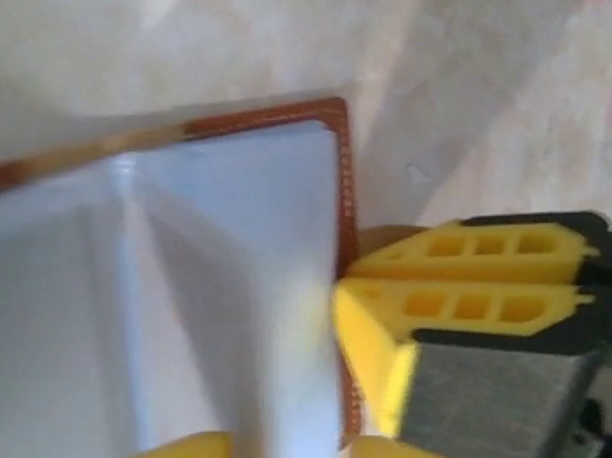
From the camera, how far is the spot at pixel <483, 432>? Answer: The spot at pixel <483, 432> sits about 154mm away.
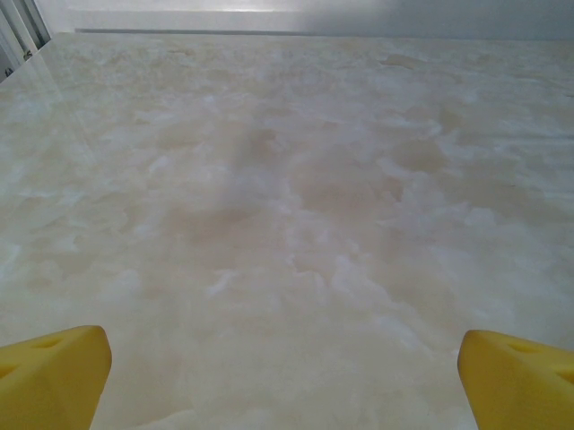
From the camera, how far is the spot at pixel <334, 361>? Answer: The spot at pixel <334, 361> sits about 151mm away.
